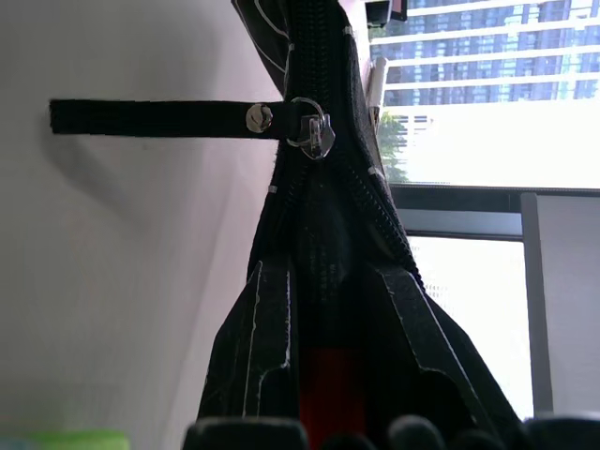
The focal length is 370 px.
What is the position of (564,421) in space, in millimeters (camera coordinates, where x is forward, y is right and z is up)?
(47, 34, -25)

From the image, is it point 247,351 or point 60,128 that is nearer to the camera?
point 247,351

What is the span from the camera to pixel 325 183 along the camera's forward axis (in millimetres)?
91

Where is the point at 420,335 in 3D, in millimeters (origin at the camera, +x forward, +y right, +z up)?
(61, 21, -18)

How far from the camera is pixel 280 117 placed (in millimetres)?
91

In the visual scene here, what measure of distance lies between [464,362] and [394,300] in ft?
0.049

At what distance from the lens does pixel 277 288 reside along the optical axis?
72mm

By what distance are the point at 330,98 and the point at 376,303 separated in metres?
0.051

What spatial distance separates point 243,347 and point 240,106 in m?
0.060

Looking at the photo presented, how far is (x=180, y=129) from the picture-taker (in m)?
0.093

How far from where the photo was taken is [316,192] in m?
0.090

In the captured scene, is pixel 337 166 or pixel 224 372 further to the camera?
pixel 337 166

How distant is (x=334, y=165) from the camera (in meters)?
0.091

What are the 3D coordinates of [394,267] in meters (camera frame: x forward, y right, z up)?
(0.081, 0.021, -0.009)

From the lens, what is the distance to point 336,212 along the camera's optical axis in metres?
0.088

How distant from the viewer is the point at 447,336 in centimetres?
6.2

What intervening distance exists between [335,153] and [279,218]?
21mm

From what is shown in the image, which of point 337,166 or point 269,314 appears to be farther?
point 337,166

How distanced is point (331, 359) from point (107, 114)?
80mm

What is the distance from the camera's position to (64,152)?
0.110 meters
